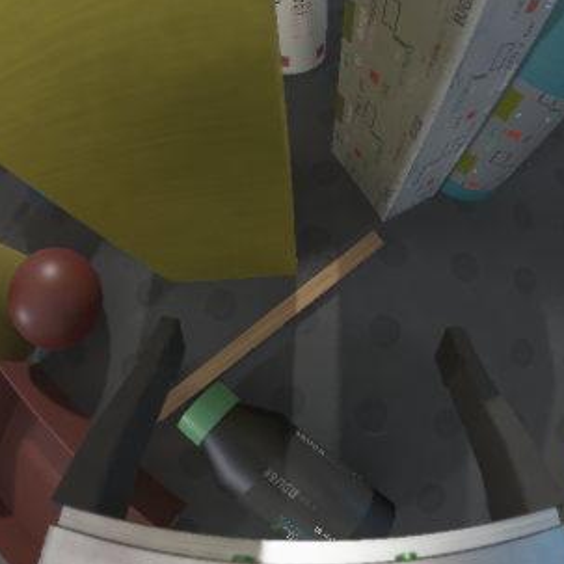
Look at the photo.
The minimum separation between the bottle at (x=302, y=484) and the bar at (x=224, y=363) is 0.8 cm.
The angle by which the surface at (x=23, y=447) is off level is 0 deg.
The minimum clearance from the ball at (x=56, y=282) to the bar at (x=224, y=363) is 5.2 cm.
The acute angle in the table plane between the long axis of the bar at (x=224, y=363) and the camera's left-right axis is 38 deg.
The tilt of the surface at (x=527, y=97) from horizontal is 90 deg.
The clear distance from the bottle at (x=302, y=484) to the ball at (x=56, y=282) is 7.2 cm.
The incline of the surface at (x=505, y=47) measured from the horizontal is 90 deg.
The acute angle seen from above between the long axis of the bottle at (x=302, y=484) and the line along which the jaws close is 38 deg.
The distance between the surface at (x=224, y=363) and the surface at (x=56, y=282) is 9.5 cm.
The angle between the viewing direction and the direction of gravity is 14 deg.
